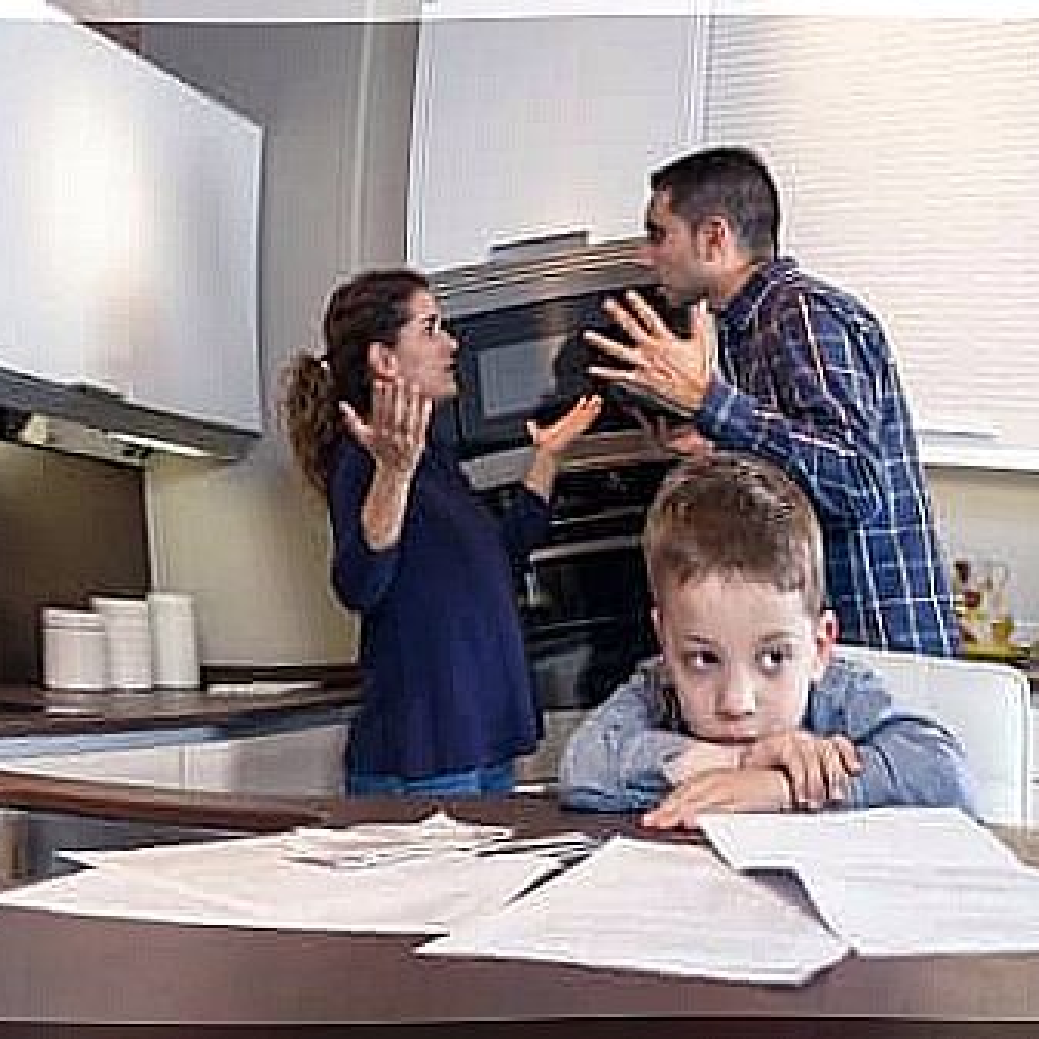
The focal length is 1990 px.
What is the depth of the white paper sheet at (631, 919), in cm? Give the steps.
Opposite edges: (469, 919), (850, 952)
Physical size ≈ 18.5 cm
Size in the image = √((850 − 469)² + (952 − 919)²) = 382 px
Distance = focal length × physical size / size in the image = 1990 × 18.5 / 382 = 96.4 cm
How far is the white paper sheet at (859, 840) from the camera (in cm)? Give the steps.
Opposite edges: (709, 841), (999, 837)
Physical size ≈ 17.8 cm
Size in the image = √((999 − 709)² + (841 − 837)²) = 290 px
Distance = focal length × physical size / size in the image = 1990 × 17.8 / 290 = 122.1 cm
